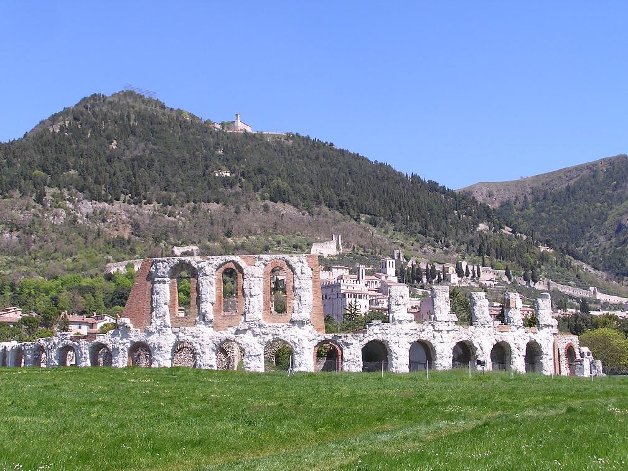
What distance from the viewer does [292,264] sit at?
4503cm

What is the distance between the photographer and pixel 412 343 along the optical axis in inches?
1799

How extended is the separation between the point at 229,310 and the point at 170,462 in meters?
37.1

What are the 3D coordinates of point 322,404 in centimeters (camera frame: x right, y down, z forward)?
(28, 541, 2616)

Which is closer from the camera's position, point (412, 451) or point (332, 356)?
point (412, 451)

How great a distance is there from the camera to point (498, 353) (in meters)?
50.5

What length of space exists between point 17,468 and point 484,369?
34.3m

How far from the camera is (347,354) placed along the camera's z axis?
4425 centimetres

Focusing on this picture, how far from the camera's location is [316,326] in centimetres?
4506

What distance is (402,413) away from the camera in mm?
23749

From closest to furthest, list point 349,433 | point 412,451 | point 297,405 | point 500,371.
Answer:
point 412,451
point 349,433
point 297,405
point 500,371

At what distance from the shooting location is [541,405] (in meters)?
25.0

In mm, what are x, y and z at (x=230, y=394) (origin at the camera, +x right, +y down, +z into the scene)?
(-2880, 5504, 28157)

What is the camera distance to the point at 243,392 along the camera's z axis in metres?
29.0

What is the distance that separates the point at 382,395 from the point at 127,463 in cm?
1402

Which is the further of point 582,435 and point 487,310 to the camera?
point 487,310

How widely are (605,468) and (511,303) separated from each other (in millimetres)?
36550

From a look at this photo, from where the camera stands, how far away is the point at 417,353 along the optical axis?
48.3 metres

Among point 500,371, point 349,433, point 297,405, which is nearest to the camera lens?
point 349,433

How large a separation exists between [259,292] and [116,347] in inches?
358

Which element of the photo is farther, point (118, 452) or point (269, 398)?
point (269, 398)

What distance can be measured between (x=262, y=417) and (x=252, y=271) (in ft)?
75.1

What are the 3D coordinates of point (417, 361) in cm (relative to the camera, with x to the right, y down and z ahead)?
(606, 741, 4781)
